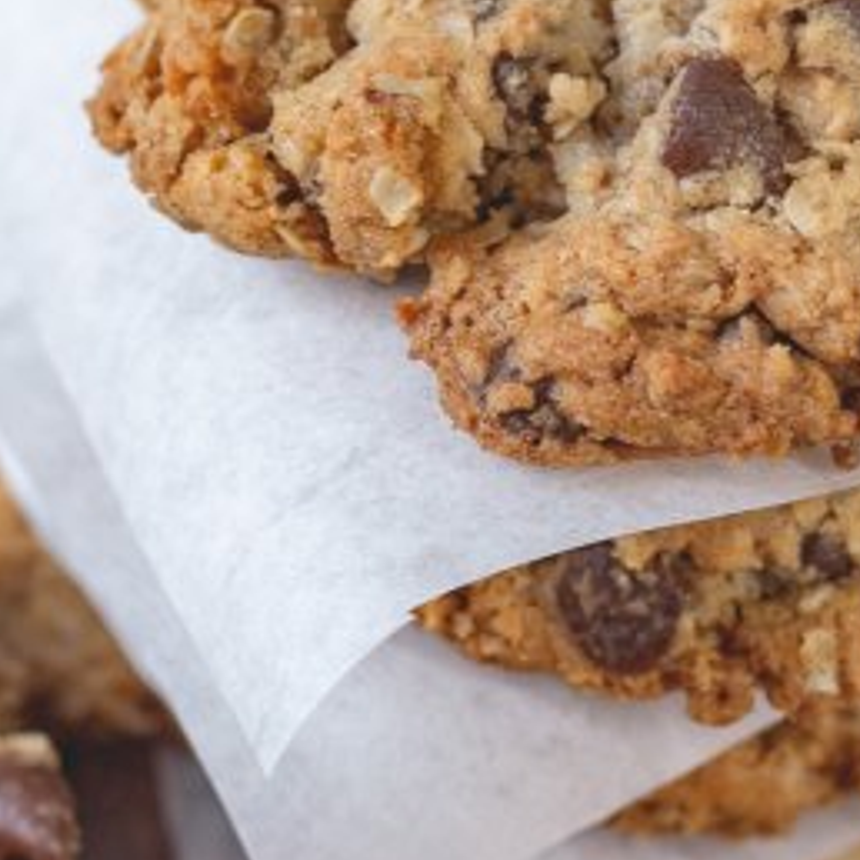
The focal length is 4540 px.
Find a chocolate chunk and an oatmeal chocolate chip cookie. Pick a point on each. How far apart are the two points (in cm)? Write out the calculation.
Chocolate chunk: at (721, 125), depth ≈ 31.8 cm
Oatmeal chocolate chip cookie: at (705, 28), depth ≈ 32.6 cm
Gap in the image plane ≈ 0.7 cm
Depth gap = 32.6 - 31.8 = 0.8 cm
Total distance = √(gap in the image plane² + depth gap²) = √(0.7² + 0.8²) = 1.1 cm
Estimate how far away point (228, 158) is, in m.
0.322
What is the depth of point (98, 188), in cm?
35.0
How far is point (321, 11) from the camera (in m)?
0.332
